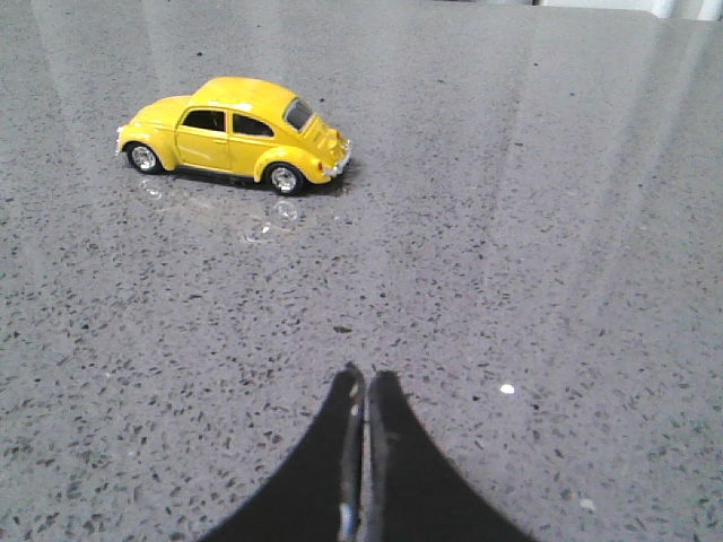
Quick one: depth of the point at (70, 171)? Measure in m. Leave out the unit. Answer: 0.270
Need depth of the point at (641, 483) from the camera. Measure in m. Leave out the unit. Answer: 0.149
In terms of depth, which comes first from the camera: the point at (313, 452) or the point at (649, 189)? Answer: point at (313, 452)
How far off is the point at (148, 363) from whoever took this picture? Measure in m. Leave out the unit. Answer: 0.175
